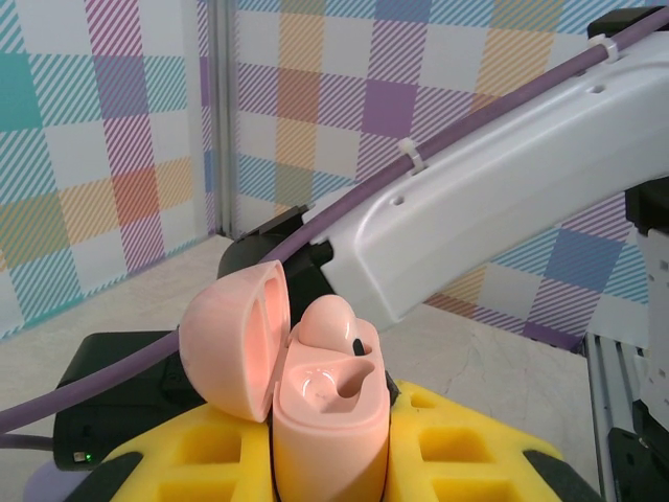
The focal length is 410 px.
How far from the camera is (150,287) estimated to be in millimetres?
677

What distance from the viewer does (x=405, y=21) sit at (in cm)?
62.9

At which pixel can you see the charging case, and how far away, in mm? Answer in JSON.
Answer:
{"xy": [330, 418], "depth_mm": 63}

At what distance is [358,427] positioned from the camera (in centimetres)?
6.2

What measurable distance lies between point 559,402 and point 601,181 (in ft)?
1.483

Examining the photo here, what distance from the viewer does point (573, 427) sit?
491 millimetres

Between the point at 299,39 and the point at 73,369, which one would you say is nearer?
the point at 73,369

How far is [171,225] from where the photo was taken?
80.3 cm

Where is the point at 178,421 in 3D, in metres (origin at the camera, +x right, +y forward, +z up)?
(-0.026, 0.070, -0.029)

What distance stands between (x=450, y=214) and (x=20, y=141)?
58.2cm

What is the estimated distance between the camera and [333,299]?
9.2 centimetres

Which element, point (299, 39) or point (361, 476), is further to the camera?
point (299, 39)

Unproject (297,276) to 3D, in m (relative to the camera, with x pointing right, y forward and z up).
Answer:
(-0.012, 0.163, -0.010)

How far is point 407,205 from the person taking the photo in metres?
0.171

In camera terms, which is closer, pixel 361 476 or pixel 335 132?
pixel 361 476

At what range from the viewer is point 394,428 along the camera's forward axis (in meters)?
0.067

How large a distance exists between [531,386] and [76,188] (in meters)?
0.706

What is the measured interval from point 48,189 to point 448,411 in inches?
25.82
